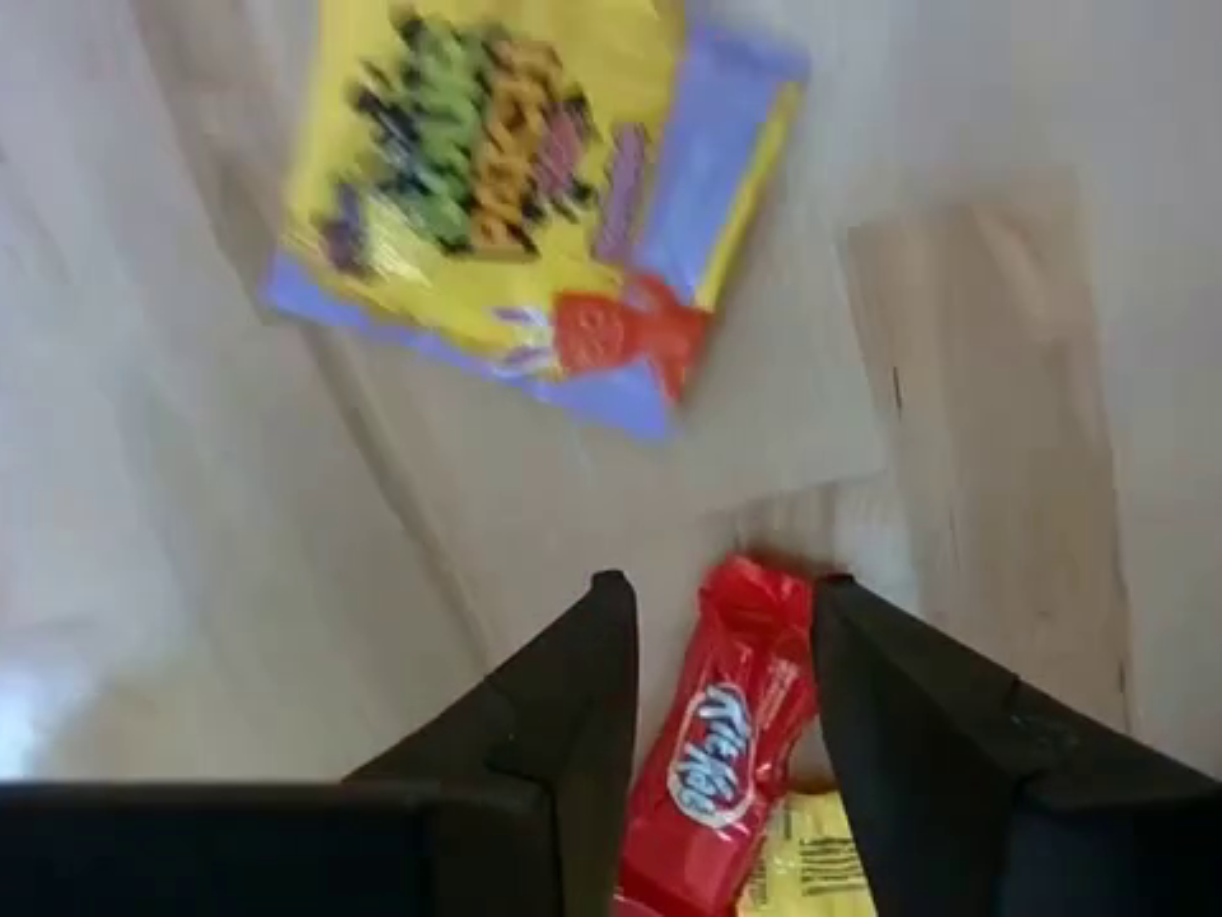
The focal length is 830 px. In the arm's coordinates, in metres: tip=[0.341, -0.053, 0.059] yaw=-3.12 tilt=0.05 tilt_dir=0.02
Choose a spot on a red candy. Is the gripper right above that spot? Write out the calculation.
Red candy: pixel (716, 739)
Where the gripper would land: (718, 450)
Error right in the picture ~ 0.001 m
Error up in the picture ~ -0.064 m
Picture right, in the arm's axes = (cos(yaw), sin(yaw)) = (cos(-3.12), sin(-3.12)) = (-1.000, -0.022)
Picture up, in the arm's axes = (-sin(yaw), cos(yaw)) = (0.022, -1.000)
Move = error right * picture right + error up * picture up = 0.001 * (-1.000, -0.022) + (-0.064) * (0.022, -1.000) = (-0.002, 0.064) m
Goal = tip + move = (0.341, -0.053) + (-0.002, 0.064) = (0.339, 0.011) m
Length of the move = sqrt((-0.002)**2 + 0.064**2) = 0.064 m
Lined up (within 0.02 m)? 0.064 >= 0.02, so no
